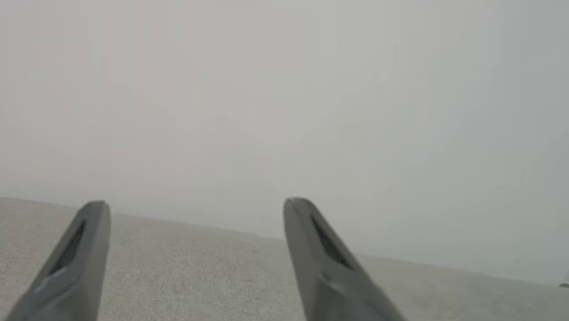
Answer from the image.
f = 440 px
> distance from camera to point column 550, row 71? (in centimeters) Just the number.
68.8
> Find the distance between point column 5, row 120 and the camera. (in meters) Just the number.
0.531
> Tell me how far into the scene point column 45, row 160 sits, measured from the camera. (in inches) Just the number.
22.2
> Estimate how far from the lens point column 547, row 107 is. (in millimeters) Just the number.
712
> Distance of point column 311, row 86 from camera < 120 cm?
yes
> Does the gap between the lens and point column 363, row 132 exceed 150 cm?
no
